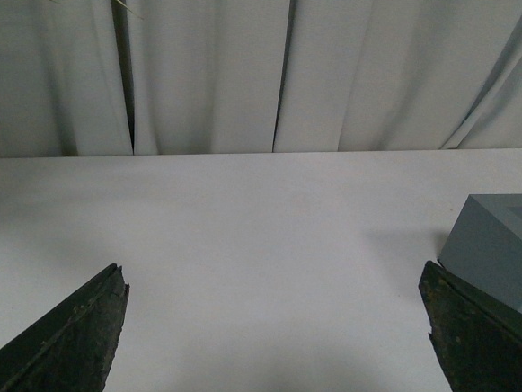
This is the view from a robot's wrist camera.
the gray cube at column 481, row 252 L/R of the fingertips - Right
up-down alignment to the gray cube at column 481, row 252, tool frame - Down 0.118 meters
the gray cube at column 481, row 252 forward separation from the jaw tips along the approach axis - 0.170 meters
